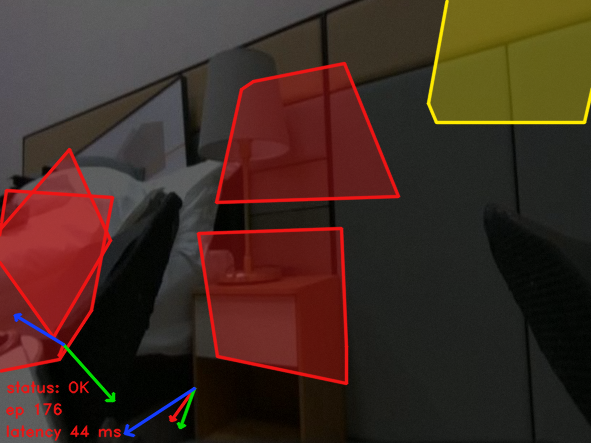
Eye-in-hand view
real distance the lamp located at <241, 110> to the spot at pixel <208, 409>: 70.4 centimetres
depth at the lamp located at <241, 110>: 105.4 centimetres
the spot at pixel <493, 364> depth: 93.8 centimetres
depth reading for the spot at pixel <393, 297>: 107.5 centimetres
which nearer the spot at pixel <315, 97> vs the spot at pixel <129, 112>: The spot at pixel <315, 97>
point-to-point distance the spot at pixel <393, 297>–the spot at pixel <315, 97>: 57.0 centimetres
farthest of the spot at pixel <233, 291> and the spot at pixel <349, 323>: The spot at pixel <349, 323>
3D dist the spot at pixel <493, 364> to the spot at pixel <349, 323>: 42.4 centimetres
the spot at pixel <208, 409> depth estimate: 111.4 centimetres
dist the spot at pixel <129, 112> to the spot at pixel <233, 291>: 100.7 centimetres
